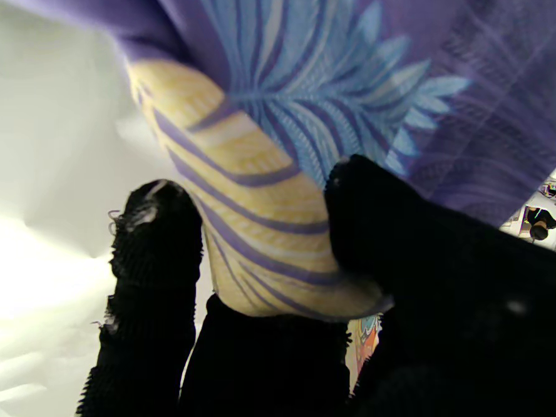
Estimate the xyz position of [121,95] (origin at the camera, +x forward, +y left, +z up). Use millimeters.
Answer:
(591, 267, 194)

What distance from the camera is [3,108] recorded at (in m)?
0.434

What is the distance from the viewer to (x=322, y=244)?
89 mm

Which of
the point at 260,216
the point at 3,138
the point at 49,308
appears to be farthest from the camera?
the point at 49,308

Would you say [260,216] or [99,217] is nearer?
[260,216]

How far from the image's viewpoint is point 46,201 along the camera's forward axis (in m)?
0.495

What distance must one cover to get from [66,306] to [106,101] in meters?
0.343

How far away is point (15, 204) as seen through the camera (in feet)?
1.518

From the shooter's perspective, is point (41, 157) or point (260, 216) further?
point (41, 157)

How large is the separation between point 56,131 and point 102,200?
0.427 feet

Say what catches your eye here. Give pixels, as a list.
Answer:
- cloth [282, 167]

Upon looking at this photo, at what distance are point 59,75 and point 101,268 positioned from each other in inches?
12.20

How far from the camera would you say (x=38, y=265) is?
508 mm

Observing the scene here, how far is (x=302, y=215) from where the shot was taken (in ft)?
0.285

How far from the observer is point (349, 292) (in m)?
0.092

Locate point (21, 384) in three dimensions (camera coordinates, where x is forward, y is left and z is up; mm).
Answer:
(543, 403, -277)

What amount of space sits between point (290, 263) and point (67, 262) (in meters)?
0.566

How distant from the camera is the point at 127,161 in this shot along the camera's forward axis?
0.619 m
